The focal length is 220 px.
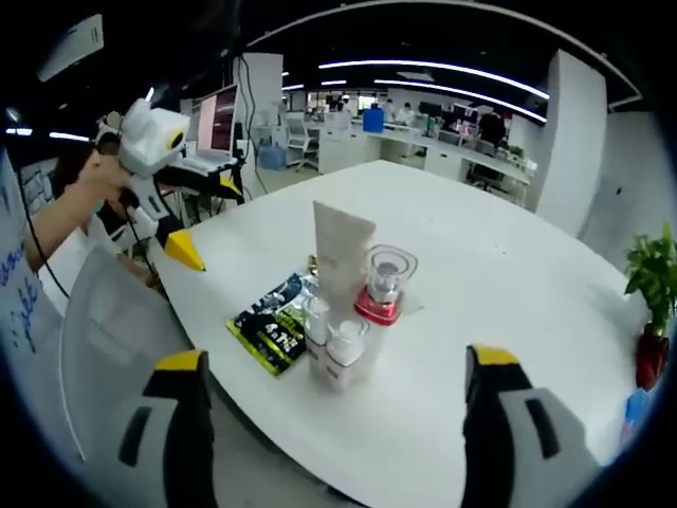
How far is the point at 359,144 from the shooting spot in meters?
2.55

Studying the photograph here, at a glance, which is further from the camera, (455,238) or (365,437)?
(455,238)

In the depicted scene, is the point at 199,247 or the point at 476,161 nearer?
the point at 199,247

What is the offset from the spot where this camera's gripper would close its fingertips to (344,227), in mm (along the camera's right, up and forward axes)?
(-6, 75, 42)

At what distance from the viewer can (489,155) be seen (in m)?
2.54

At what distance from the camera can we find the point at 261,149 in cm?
322.5

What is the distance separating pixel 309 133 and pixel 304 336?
3.44 metres

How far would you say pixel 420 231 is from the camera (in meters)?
0.52

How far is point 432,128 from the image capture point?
373.9 cm

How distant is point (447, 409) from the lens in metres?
0.19

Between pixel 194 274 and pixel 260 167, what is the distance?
3500 mm

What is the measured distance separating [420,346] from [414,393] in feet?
0.23

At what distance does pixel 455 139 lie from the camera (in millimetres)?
2672

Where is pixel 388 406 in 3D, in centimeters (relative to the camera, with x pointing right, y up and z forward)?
(5.8, -17.3, 20.1)

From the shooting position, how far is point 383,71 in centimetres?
389.0

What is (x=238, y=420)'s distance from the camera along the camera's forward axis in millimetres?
185

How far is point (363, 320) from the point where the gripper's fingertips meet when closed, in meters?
0.04

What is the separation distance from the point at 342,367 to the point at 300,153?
3.59 metres

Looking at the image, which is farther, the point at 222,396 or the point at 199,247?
the point at 199,247

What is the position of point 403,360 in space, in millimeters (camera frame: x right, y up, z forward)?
(85, -138, 252)

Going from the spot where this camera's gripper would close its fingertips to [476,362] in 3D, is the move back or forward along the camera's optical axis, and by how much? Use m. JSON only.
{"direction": "back", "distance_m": 0.050}

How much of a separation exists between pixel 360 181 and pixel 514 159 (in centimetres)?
440.0

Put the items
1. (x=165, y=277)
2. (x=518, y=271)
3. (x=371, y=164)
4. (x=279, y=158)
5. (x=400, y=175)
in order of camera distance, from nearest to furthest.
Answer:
(x=165, y=277) → (x=518, y=271) → (x=400, y=175) → (x=371, y=164) → (x=279, y=158)

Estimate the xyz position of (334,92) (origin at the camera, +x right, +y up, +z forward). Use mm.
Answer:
(-62, 3996, 4523)

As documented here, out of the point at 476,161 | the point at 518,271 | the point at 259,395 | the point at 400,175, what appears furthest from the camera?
the point at 476,161

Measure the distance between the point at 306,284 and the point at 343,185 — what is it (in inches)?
19.39

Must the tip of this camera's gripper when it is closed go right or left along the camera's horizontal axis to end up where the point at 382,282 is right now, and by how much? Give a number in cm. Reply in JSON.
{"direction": "right", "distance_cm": 2.1}
